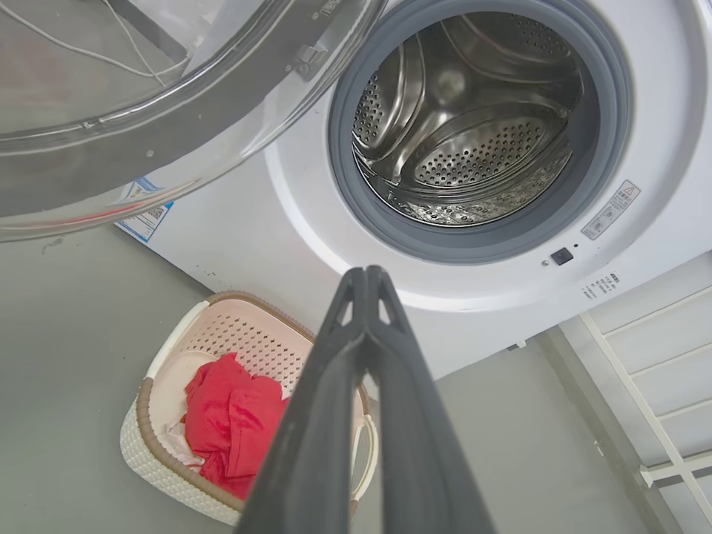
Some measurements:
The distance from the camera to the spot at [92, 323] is 508mm.
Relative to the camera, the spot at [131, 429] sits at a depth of 376mm.
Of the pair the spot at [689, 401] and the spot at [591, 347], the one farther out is the spot at [591, 347].
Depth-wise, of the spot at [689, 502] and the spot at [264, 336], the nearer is the spot at [264, 336].
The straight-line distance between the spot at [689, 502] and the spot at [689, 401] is 442mm.
